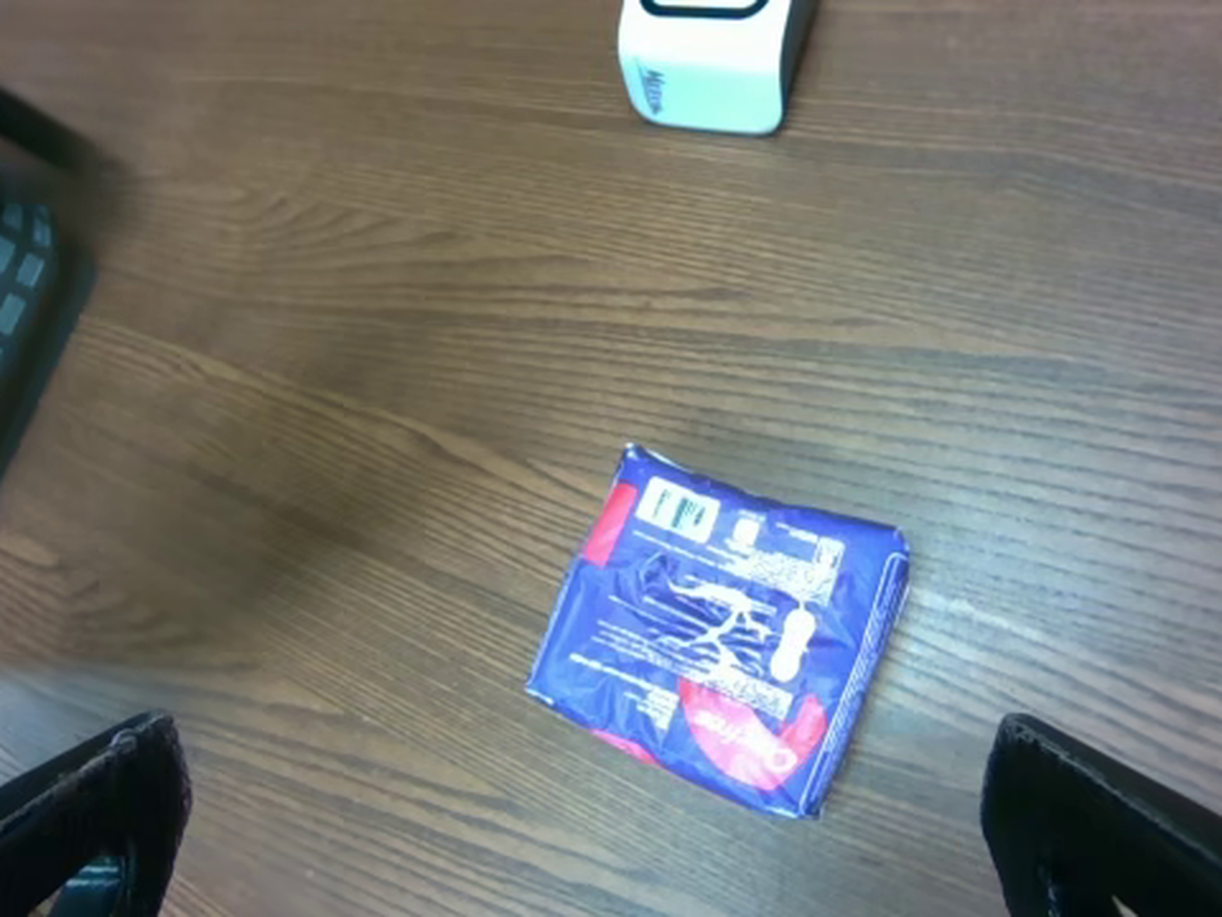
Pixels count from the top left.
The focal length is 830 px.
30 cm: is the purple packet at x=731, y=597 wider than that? no
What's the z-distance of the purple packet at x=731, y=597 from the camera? 0.335 m
